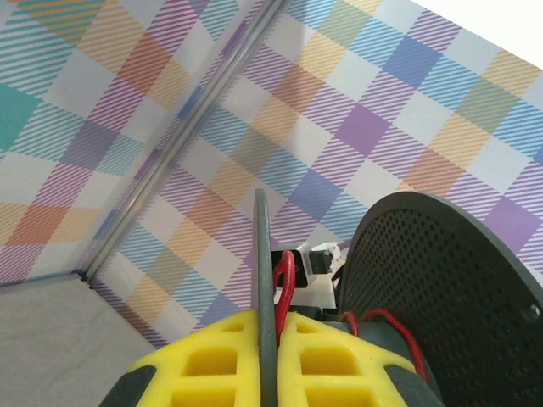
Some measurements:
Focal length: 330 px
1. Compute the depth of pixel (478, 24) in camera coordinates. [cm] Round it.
Approximately 69 centimeters.
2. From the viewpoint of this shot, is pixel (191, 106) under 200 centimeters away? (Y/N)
Y
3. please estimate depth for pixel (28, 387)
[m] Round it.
Roughly 0.47 meters from the viewpoint.
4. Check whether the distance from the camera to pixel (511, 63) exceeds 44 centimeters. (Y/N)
Y
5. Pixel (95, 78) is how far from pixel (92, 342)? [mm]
About 468 millimeters, straight-line.
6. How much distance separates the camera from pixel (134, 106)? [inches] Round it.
About 25 inches.
